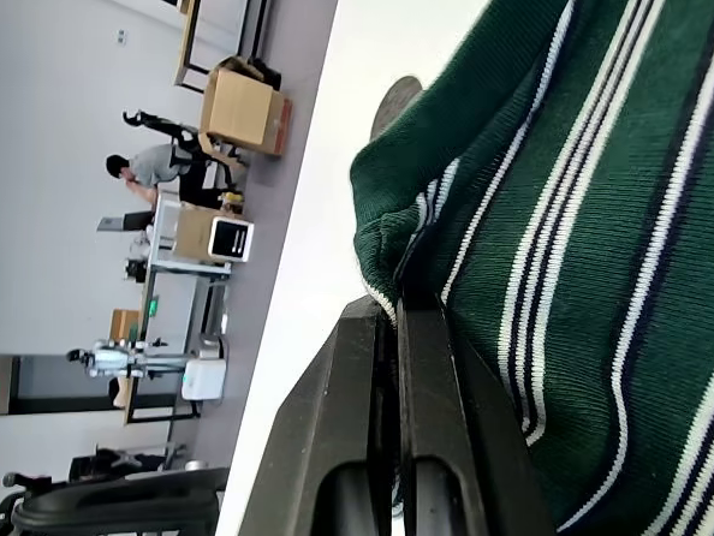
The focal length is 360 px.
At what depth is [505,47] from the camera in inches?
3.49

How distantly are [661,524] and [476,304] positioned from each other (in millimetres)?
52

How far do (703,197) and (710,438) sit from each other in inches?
1.66

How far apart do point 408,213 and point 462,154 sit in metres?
0.020

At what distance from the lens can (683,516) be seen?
58 millimetres

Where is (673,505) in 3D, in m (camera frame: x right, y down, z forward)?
(0.056, 0.042, 0.060)

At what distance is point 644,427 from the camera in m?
0.064

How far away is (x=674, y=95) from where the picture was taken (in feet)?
0.230

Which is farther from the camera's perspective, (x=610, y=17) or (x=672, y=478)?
(x=610, y=17)

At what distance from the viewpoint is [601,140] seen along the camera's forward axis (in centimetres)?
7.9

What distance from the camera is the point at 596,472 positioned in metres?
0.068

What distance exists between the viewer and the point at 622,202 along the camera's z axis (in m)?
0.072

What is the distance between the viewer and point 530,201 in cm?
8.7

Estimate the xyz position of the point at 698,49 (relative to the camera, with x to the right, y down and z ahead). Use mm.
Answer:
(67, -43, 68)

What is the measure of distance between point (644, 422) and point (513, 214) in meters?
0.050

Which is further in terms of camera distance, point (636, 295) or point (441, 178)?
point (441, 178)

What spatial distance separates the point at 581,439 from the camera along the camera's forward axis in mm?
70

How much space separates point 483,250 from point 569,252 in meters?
0.019

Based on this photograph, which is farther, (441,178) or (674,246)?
(441,178)

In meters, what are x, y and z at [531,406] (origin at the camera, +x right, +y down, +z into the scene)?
(0.038, 0.030, 0.076)

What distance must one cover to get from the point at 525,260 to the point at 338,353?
4.9 cm
